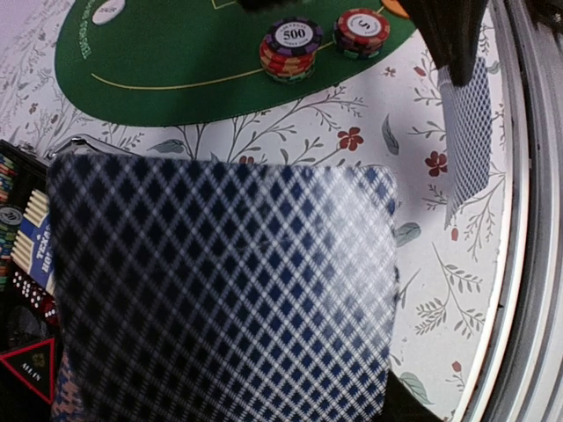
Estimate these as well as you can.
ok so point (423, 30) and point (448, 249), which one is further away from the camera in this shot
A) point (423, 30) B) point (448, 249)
B
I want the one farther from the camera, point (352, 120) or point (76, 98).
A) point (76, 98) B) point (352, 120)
A
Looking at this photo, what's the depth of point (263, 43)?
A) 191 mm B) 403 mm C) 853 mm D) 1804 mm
A
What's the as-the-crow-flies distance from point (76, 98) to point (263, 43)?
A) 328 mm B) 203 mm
B
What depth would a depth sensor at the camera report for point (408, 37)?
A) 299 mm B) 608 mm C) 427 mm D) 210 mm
D
